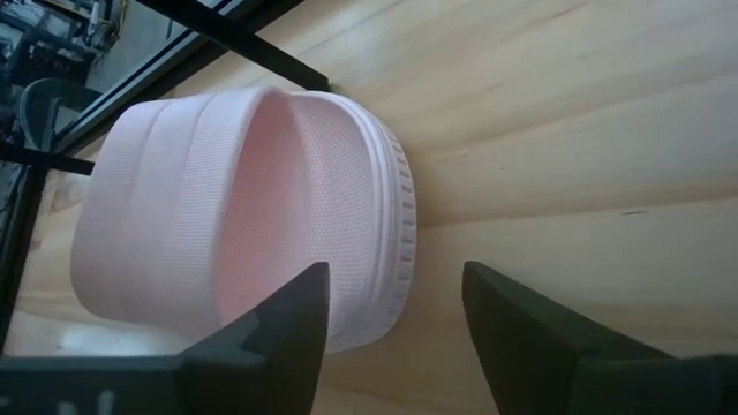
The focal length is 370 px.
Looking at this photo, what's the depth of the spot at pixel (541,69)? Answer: 11.2 cm, roughly.
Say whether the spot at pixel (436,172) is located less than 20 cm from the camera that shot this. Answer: Yes.
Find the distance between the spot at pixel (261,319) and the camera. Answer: About 6.9 cm.
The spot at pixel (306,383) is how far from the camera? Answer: Roughly 7.7 cm.
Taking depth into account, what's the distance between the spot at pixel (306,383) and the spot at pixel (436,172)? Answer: Close to 7.9 cm.
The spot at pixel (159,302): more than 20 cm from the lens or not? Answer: No.
